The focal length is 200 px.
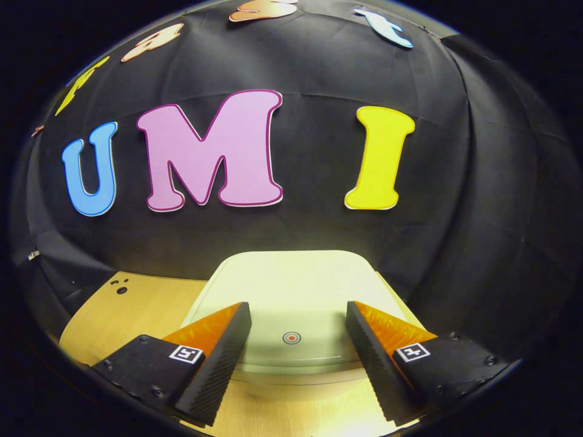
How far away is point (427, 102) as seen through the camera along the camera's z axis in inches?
13.38

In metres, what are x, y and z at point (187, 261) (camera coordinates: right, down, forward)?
(-0.320, 0.149, 0.532)

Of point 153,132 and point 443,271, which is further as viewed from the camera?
point 443,271

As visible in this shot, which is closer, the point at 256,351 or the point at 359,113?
the point at 256,351

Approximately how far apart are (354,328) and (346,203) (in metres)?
0.383

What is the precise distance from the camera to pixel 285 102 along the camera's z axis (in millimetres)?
340

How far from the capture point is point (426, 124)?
1.217 feet

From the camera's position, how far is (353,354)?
109mm

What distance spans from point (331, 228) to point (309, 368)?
1.366ft

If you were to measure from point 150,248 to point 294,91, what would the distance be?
629 millimetres

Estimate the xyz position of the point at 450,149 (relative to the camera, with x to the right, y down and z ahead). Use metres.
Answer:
(0.474, -0.243, 0.404)

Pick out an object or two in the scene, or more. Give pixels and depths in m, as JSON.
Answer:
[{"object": "closed lid", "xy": [296, 286], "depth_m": 0.207}]

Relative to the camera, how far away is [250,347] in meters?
0.118

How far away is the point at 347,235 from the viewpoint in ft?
1.685

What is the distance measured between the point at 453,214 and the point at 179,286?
100.3 centimetres

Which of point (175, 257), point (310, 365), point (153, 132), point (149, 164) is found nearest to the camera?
point (310, 365)

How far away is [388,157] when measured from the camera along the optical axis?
41.2 cm

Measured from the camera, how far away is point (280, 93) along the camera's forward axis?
0.328 meters
